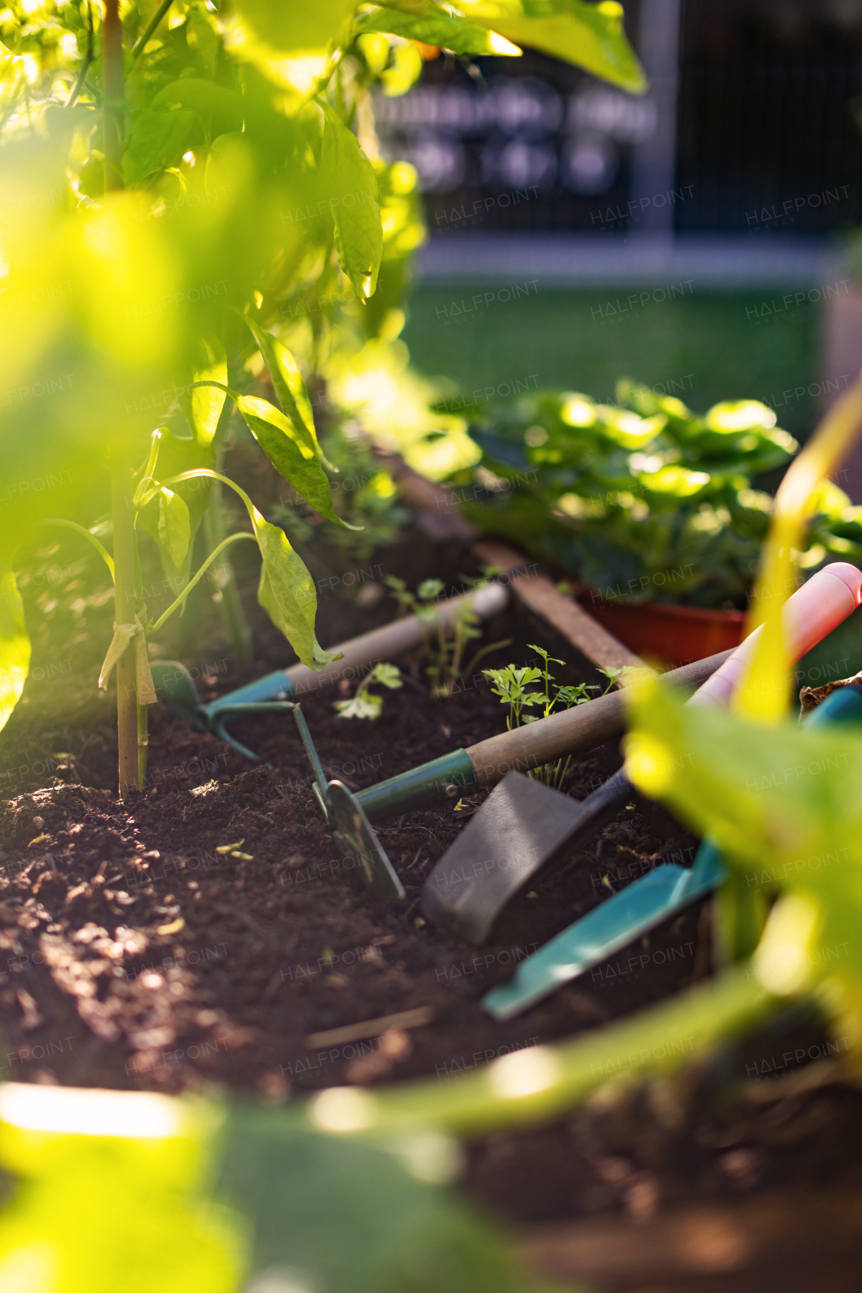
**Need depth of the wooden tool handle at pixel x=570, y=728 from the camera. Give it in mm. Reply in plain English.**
The z-distance from the camera to the wooden tool handle at pixel x=570, y=728 is 765 mm.

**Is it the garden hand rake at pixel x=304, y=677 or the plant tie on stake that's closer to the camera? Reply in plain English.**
Of the garden hand rake at pixel x=304, y=677 and the plant tie on stake, the lower depth value goes to the plant tie on stake.

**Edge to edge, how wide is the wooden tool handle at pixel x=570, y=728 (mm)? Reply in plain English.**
The physical width of the wooden tool handle at pixel x=570, y=728 comes out to 27 mm.

